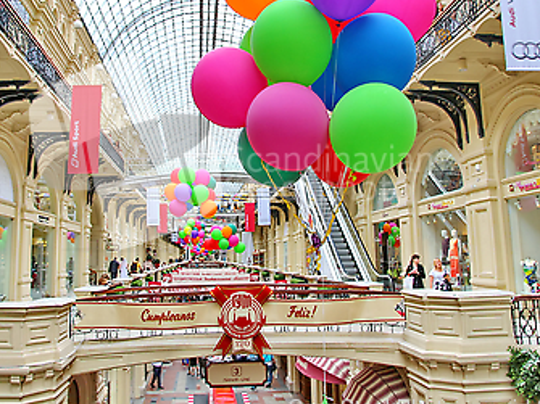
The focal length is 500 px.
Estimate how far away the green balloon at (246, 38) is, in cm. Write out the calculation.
Endpoints: (250, 27), (249, 53)
Physical size ≈ 36.5 cm
Size in pixels = √((250 - 249)² + (53 - 27)²) = 26 px
Depth = focal length · physical size / size in pixels = 500 · 36.5 / 26 = 701.9 cm
